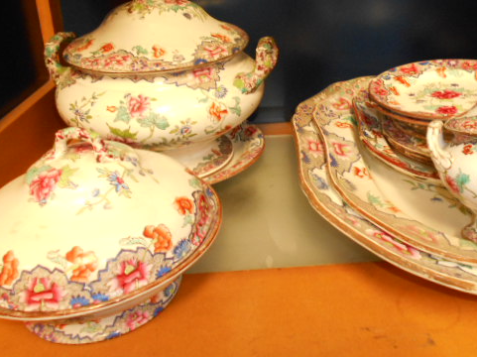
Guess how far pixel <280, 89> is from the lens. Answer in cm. 145.0
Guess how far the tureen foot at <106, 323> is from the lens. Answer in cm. 92.0
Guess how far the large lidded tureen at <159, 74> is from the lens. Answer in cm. 109.3
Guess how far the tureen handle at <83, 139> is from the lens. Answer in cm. 92.8
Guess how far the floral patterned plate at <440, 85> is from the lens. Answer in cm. 129.8
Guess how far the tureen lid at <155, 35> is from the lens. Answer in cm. 110.6
